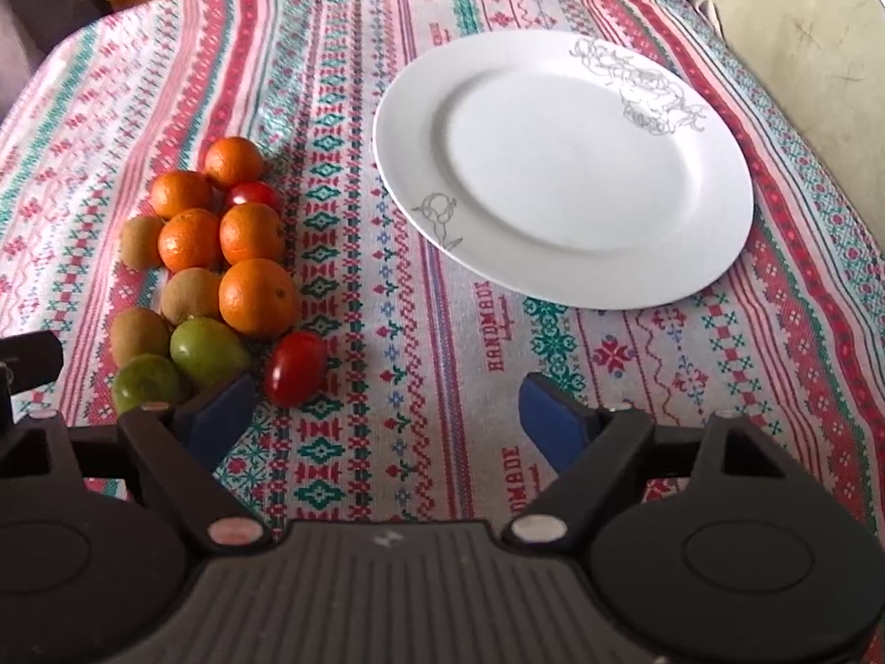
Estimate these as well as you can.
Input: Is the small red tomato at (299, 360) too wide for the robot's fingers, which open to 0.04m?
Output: Nope
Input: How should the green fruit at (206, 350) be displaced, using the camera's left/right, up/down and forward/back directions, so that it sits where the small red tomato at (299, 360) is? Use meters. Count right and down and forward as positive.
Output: (0.035, 0.003, 0.001)
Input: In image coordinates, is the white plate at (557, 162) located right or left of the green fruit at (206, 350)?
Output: right
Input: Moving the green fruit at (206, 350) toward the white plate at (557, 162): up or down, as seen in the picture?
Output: up
